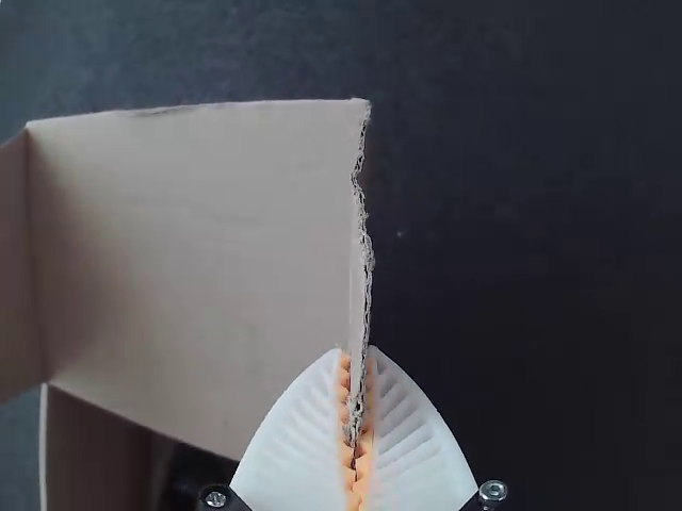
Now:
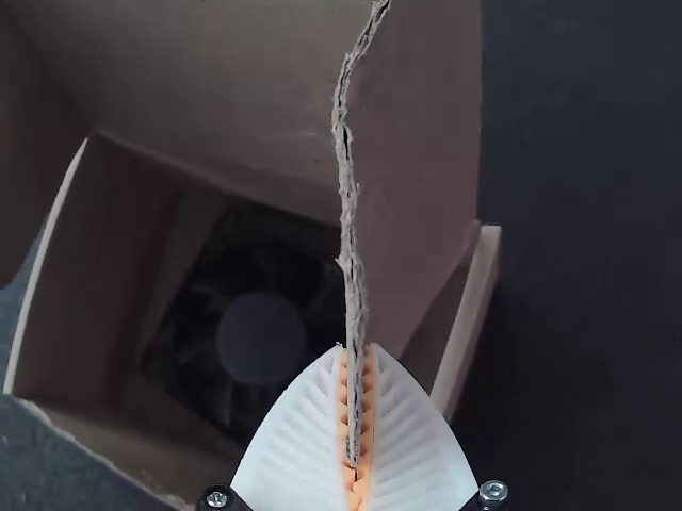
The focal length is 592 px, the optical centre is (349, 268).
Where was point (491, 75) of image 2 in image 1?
[420, 231]
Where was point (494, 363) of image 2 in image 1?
out of view
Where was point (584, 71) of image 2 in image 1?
[525, 206]
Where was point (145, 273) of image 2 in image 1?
[136, 463]
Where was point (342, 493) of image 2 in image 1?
moved
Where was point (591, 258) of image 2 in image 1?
[533, 429]
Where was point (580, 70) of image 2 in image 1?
[520, 206]
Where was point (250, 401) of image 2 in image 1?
out of view
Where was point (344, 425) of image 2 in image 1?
moved
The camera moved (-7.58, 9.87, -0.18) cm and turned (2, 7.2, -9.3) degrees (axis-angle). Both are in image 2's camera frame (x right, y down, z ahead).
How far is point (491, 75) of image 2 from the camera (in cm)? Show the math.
Match in image 1: (420, 231)
Lens distortion: too large to triangulate
Depth ≈ 29.1 cm
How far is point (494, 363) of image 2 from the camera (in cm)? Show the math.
Match in image 1: out of view, so can't triangulate
Depth ≈ 25.7 cm
